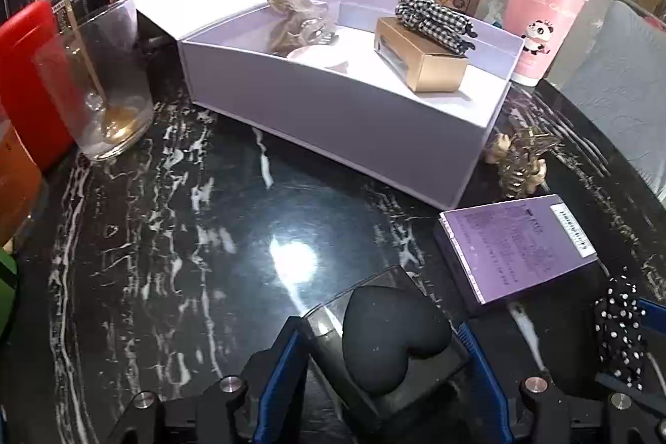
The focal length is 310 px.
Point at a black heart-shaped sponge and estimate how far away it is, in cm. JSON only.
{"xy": [396, 350], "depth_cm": 8.5}
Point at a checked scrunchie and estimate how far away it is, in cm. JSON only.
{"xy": [432, 17], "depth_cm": 20.2}
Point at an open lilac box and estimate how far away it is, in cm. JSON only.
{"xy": [341, 113], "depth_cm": 15.4}
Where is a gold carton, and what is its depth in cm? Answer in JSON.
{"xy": [422, 57], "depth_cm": 20.4}
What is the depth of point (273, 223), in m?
0.153
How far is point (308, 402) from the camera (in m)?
0.110
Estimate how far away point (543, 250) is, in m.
0.146
